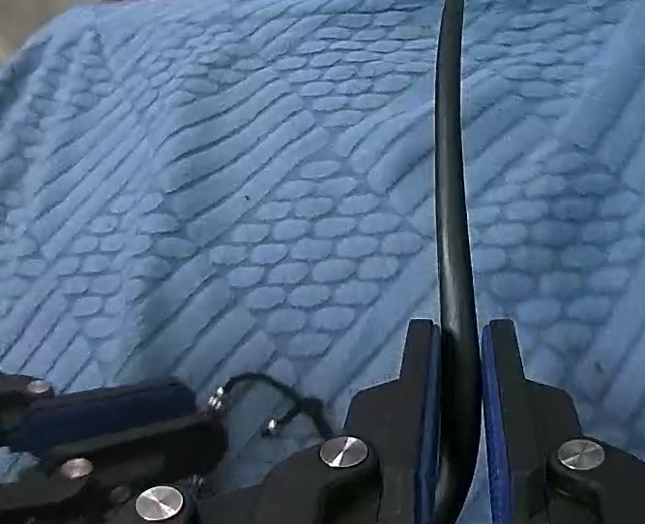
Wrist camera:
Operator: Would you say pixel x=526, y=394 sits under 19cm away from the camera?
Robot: yes
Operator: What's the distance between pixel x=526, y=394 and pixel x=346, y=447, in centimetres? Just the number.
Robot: 3.1
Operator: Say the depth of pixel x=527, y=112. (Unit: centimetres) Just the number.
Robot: 20.0
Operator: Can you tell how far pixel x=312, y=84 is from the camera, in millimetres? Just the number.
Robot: 234
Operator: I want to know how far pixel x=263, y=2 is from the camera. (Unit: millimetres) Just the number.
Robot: 262
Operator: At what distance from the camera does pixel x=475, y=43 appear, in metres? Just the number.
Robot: 0.219
